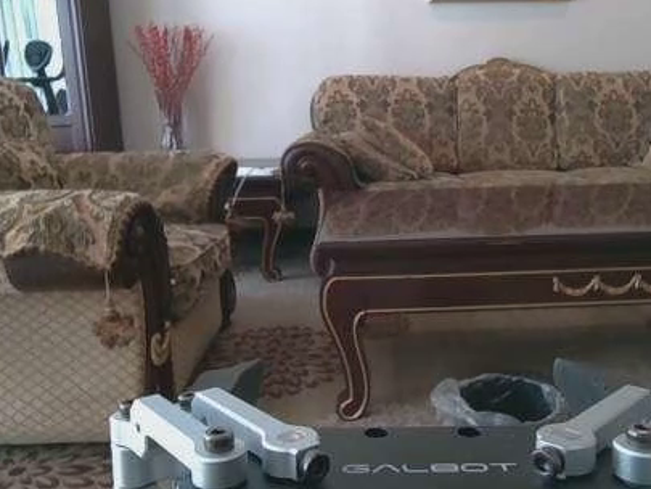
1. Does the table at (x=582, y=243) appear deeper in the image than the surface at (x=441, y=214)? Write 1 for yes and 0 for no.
0
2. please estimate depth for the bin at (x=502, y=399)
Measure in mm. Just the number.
1378
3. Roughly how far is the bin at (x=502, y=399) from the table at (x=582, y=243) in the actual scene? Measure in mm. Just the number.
477
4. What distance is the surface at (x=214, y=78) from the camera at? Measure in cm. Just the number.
364.0
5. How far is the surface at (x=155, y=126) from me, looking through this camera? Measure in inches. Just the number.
146.4
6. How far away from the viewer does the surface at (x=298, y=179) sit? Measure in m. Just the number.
2.807
